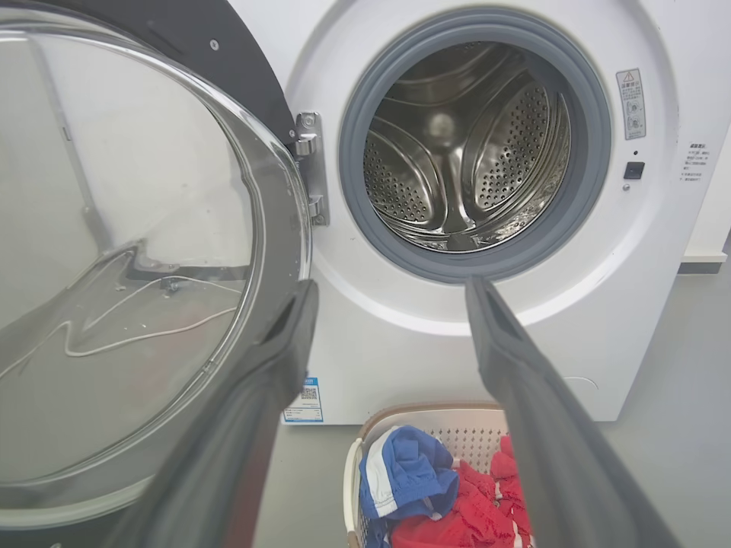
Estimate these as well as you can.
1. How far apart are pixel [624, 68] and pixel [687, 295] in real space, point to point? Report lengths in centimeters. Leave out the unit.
95
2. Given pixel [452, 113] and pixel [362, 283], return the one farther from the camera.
pixel [452, 113]
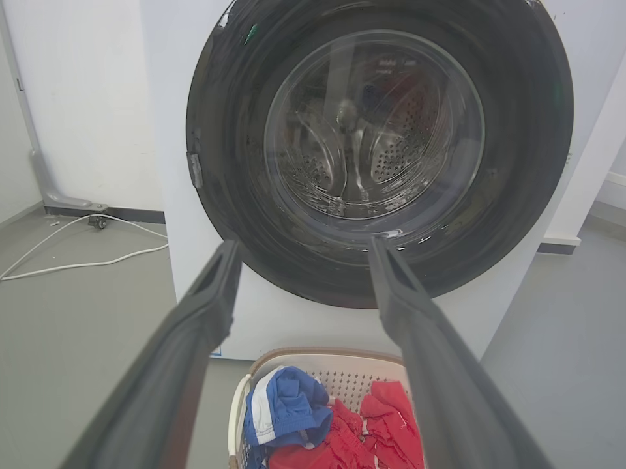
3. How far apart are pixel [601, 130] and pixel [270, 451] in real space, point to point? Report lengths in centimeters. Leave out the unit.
132
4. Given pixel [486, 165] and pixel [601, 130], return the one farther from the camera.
pixel [601, 130]
